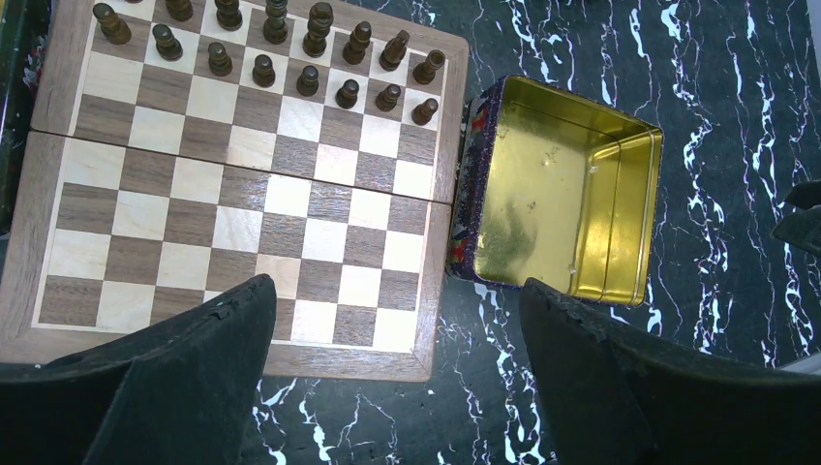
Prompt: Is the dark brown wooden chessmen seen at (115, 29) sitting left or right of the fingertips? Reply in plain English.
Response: To center on the dark brown wooden chessmen seen at (115, 29), the arm must translate left.

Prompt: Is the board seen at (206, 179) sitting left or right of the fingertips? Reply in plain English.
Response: To center on the board seen at (206, 179), the arm must translate left.

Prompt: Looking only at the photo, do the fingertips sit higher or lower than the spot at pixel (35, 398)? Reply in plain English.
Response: In the photo, the fingertips appear higher than the spot at pixel (35, 398).

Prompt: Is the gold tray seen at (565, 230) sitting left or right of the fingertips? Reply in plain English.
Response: To center on the gold tray seen at (565, 230), the arm must translate right.

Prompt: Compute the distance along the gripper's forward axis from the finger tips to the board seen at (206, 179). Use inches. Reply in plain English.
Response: Along the gripper's pointing direction, the board seen at (206, 179) lies ahead of the fingertips by 5.2 inches.

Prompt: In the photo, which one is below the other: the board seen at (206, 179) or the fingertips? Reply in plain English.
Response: The fingertips appear below the board seen at (206, 179) in the photo.

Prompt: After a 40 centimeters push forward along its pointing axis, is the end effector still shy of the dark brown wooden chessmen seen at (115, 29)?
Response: No.

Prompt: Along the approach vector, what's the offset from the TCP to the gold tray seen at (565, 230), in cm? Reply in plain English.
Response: Only counting the approach direction, the gold tray seen at (565, 230) is forward of the fingertip plane by 17.8 centimeters.

